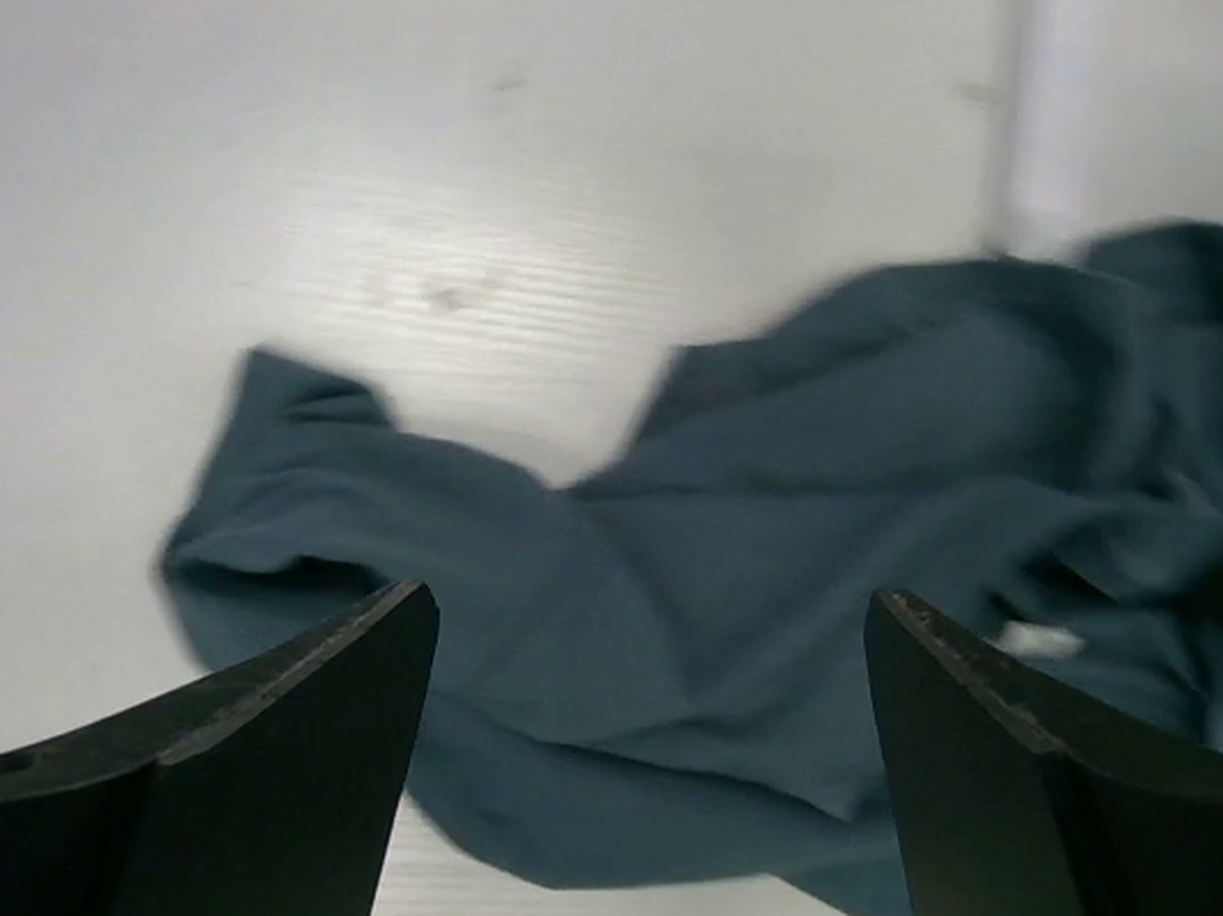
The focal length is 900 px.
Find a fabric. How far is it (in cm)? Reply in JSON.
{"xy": [1031, 443], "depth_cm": 35.7}
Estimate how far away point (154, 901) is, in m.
0.08
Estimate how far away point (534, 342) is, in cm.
35.0
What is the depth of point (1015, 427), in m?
0.35
